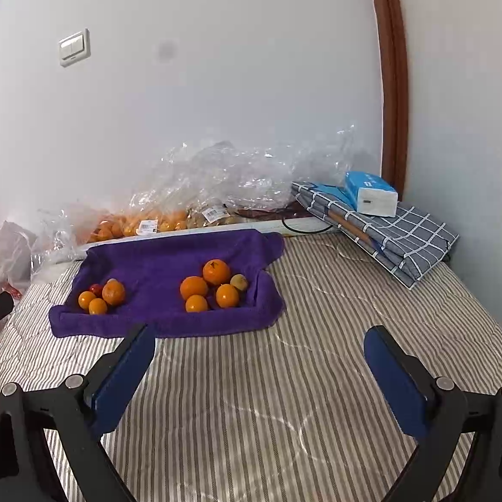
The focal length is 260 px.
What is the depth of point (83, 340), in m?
0.327
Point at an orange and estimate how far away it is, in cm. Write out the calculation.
Position in the image: (191, 285)
Endpoints: (180, 290), (207, 284)
Apparent span = √((207 − 180)² + (290 − 284)²) = 28 px
Real span ≈ 4.2 cm
Depth = focal length × real span ÷ apparent span = 260 × 4.2 ÷ 28 = 39.0 cm
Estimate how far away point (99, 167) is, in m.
0.562
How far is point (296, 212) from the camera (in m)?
0.550
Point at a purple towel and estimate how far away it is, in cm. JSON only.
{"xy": [151, 269], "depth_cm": 46.1}
